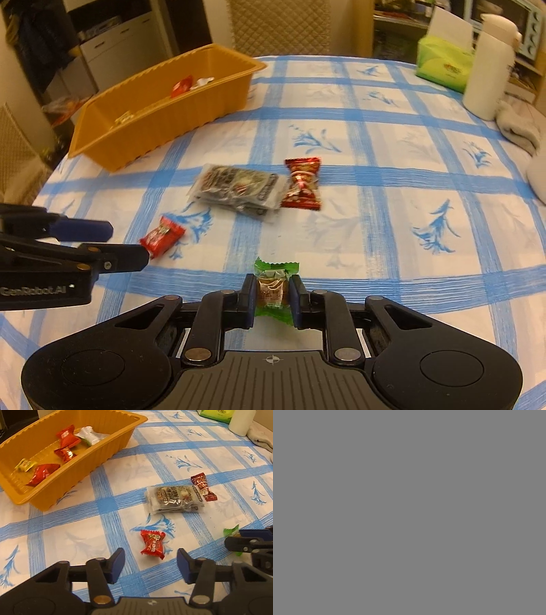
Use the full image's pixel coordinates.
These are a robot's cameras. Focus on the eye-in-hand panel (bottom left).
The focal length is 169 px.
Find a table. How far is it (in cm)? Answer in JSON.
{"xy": [201, 441], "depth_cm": 38.8}
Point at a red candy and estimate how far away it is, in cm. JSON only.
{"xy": [152, 542], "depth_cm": 19.2}
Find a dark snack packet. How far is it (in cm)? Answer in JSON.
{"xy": [174, 499], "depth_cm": 23.1}
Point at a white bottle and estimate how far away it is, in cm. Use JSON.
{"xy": [244, 410], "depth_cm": 39.8}
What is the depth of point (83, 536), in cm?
20.4
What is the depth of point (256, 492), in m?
0.300
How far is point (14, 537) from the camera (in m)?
0.184
